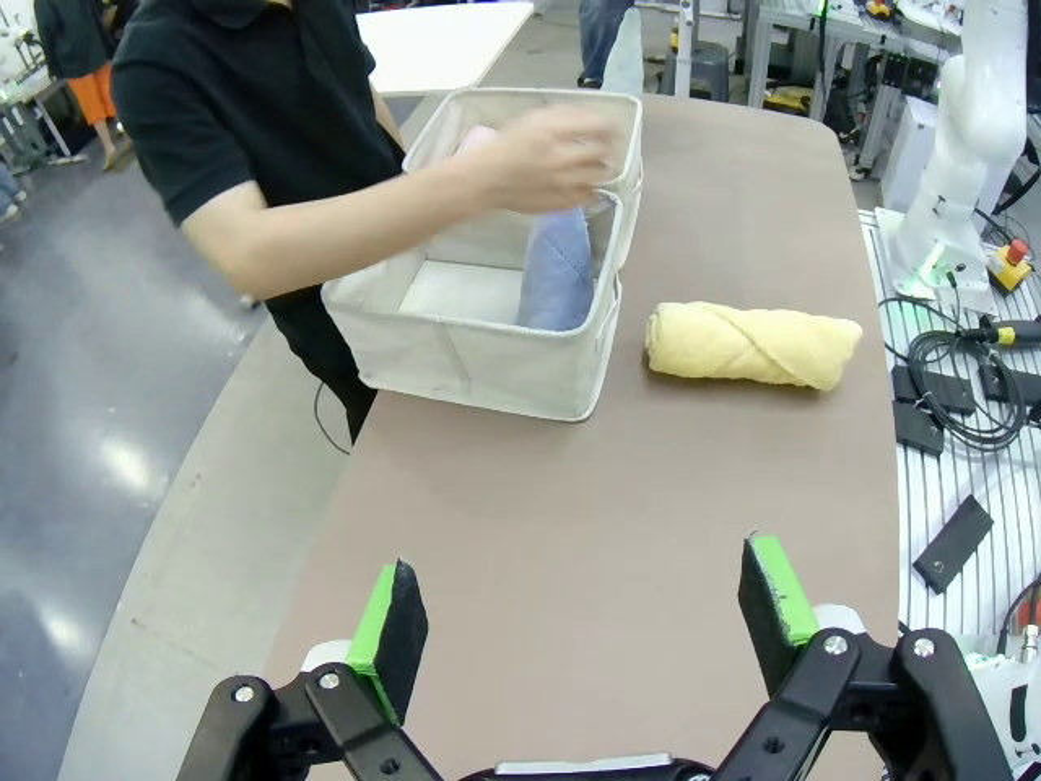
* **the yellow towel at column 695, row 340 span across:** 7.2 centimeters
